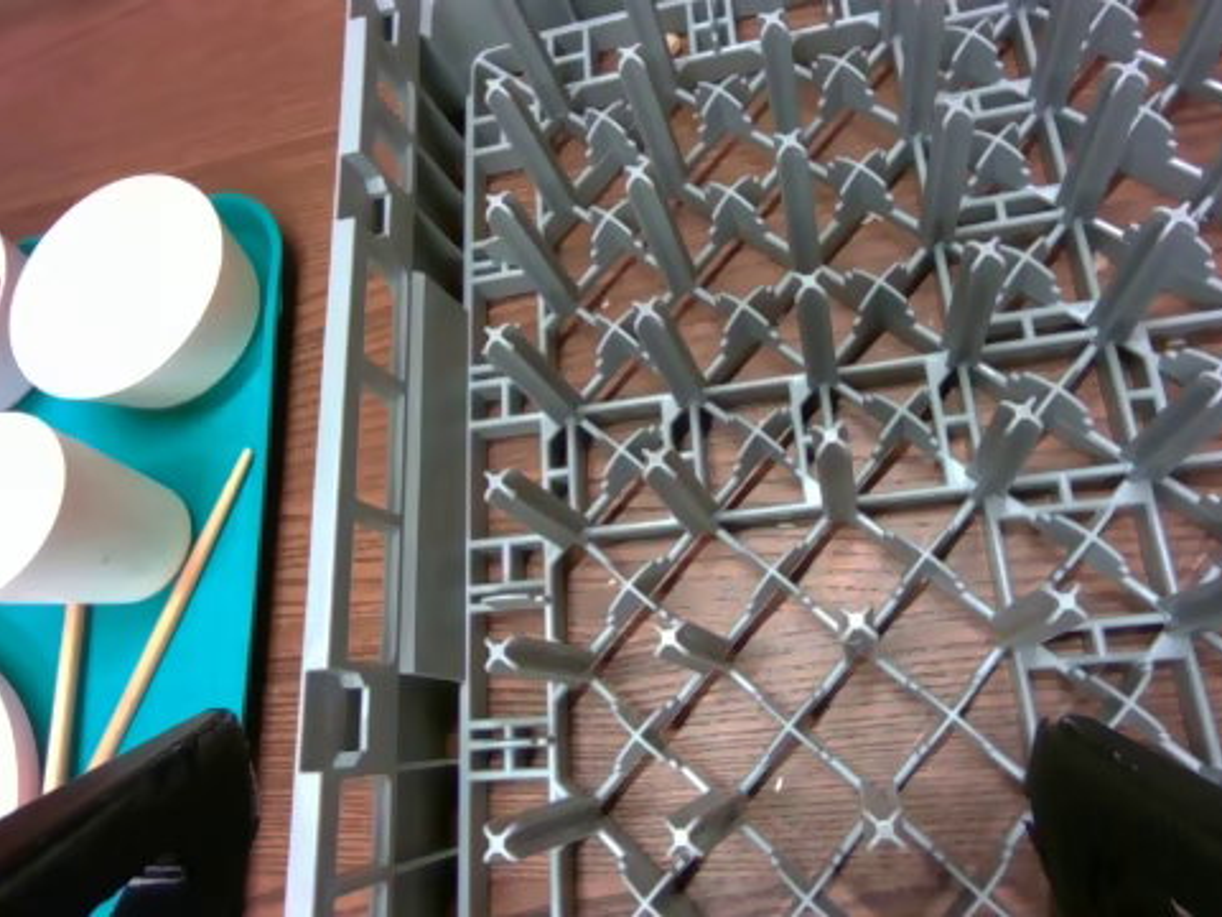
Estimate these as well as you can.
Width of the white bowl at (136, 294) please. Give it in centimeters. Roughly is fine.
Roughly 12 centimetres
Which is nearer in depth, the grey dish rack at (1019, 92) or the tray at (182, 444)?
The grey dish rack
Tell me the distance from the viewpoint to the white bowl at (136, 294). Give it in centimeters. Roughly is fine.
Roughly 39 centimetres
